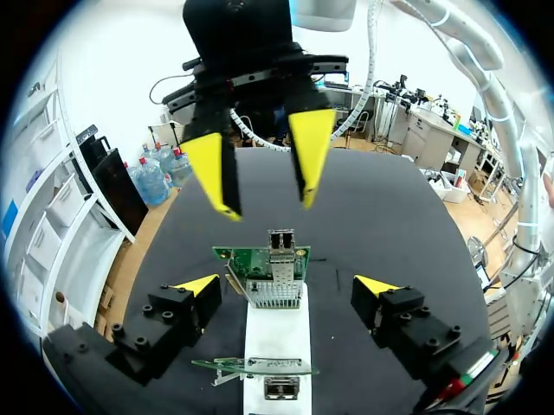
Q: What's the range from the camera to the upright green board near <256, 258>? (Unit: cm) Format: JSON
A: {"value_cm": 12.6}
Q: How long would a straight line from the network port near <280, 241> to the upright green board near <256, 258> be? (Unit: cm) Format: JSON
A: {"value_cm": 2.5}
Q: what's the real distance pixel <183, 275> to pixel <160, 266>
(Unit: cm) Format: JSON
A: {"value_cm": 5.7}
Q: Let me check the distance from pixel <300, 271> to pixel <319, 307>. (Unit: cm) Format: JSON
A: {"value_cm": 12.1}
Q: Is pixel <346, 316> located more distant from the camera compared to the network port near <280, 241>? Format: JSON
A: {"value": true}
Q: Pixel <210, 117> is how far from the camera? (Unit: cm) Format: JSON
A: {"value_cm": 9.7}
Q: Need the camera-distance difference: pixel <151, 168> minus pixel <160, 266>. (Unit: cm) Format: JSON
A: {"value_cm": 102.1}
